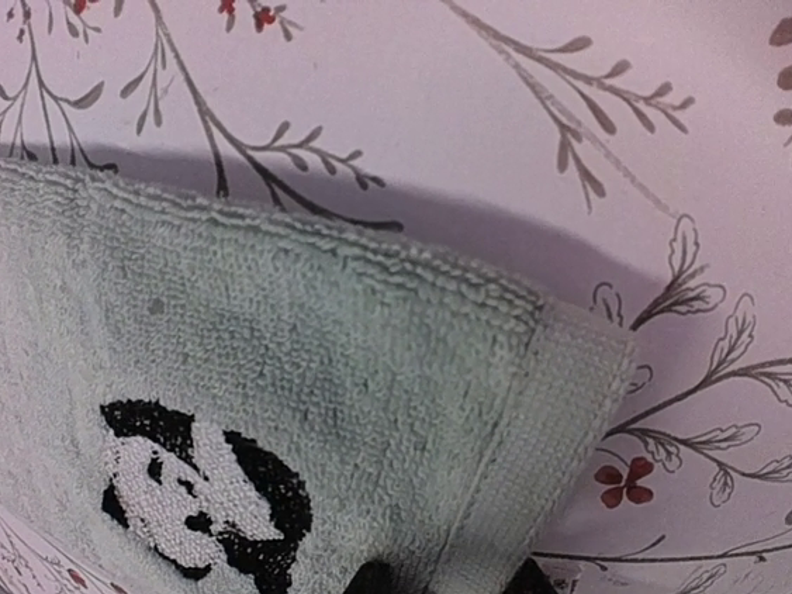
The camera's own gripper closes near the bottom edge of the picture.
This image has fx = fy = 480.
Sighting down the gripper, is the towel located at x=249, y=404 within 1in of that line?
Nope.

What's the approach-axis offset to the towel from the fingertips in inches?
Approx. 0.3in.

